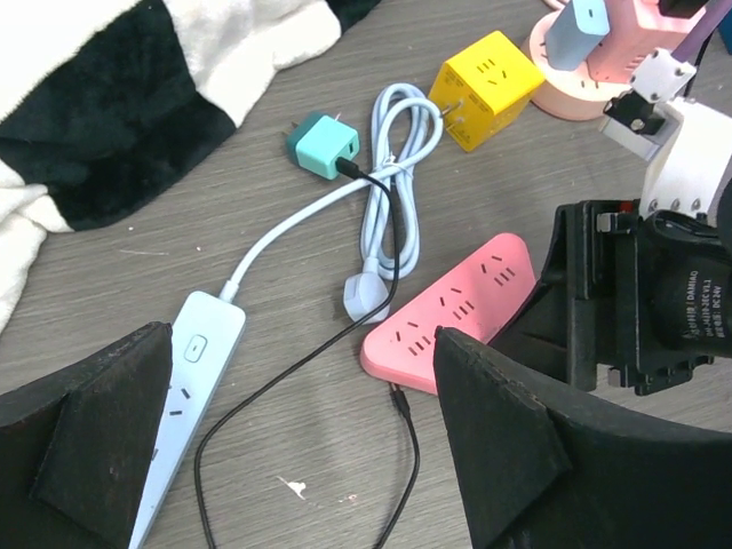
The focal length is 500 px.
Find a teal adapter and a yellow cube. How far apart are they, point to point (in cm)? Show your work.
Teal adapter: at (325, 140), depth ≈ 38.3 cm
Yellow cube: at (490, 79), depth ≈ 37.8 cm
Offset across the image ≈ 13.5 cm
Depth offset = 38.3 - 37.8 = 0.5 cm
Distance = √(offset across the image² + depth offset²) = √(13.5² + 0.5²) = 13.5 cm
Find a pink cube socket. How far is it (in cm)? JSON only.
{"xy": [644, 31], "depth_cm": 37.0}
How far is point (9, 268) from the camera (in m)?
0.344
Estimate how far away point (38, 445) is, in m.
0.077
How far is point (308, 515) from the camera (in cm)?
33.1
